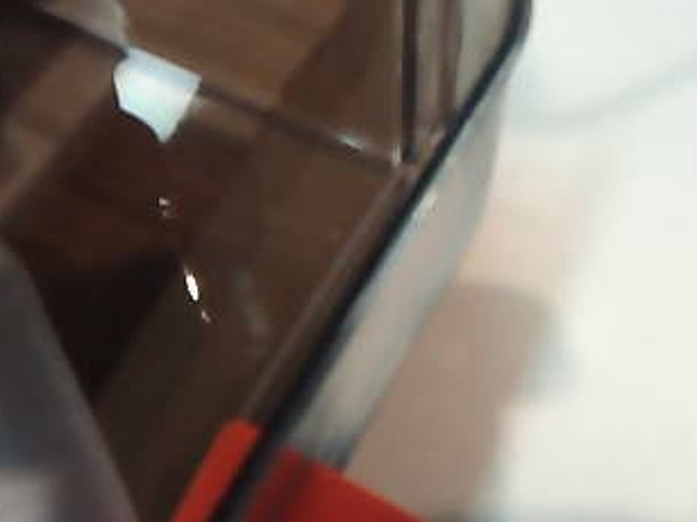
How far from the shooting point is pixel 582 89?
0.267m

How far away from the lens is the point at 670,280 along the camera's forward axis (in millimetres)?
240

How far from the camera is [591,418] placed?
0.740 feet

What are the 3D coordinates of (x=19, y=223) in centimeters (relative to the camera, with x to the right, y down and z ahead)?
(-4.8, -0.5, 15.1)

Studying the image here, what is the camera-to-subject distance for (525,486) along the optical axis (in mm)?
219

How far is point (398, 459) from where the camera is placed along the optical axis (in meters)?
0.224

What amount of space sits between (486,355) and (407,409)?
0.074 ft

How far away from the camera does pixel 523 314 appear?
0.238 metres

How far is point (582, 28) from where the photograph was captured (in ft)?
0.909

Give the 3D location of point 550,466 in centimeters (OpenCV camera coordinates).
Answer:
(4.4, 4.4, 22.1)

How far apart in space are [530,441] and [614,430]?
1.9 centimetres

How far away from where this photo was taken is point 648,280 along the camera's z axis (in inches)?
9.46

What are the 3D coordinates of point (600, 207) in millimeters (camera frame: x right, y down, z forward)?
(62, -13, 250)

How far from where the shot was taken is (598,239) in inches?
9.69
